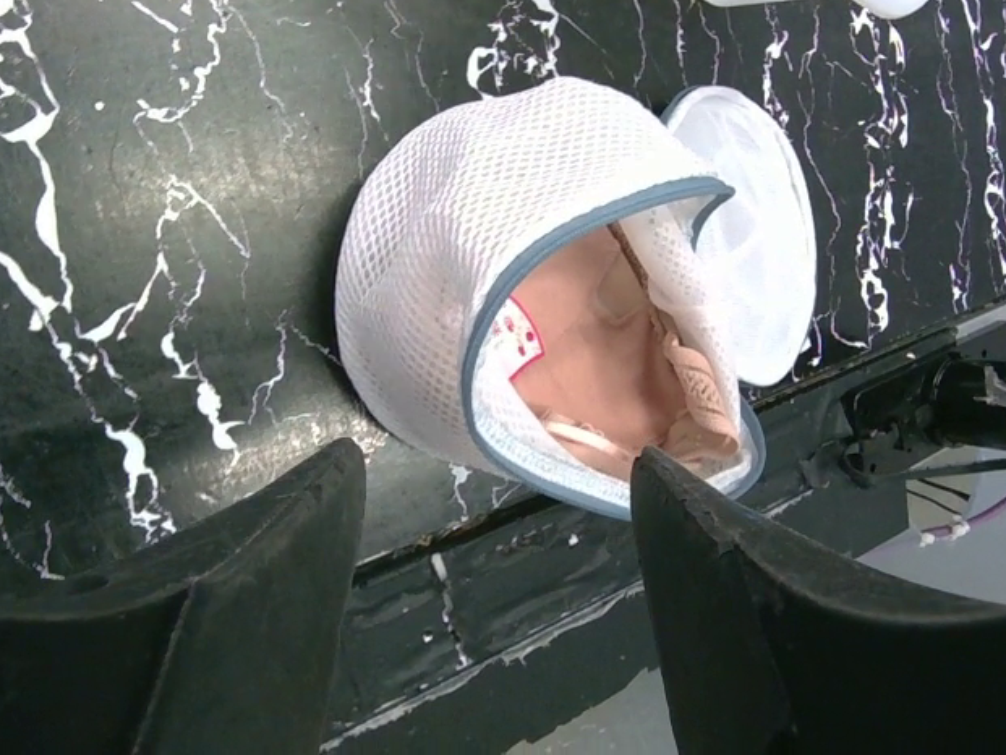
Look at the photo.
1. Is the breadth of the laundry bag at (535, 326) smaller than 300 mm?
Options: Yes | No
Yes
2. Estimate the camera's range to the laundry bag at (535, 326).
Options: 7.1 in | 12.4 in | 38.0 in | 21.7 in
12.4 in
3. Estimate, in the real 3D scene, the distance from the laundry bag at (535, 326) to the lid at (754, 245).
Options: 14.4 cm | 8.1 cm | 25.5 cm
14.4 cm
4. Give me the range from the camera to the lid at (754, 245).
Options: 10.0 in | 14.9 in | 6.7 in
14.9 in
